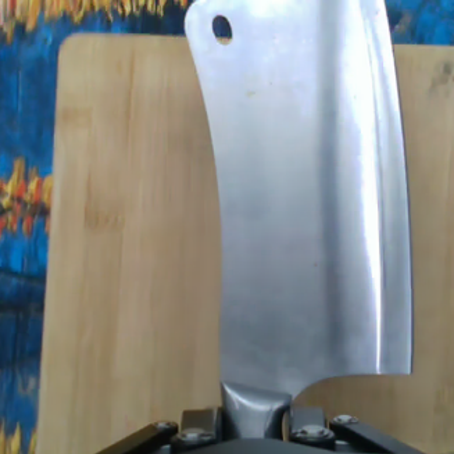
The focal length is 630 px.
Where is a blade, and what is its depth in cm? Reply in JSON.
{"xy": [299, 77], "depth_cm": 18.0}
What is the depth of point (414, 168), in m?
0.308
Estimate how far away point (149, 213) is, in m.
0.313
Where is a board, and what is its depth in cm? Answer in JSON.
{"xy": [132, 296], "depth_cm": 31.3}
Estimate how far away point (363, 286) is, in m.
0.182
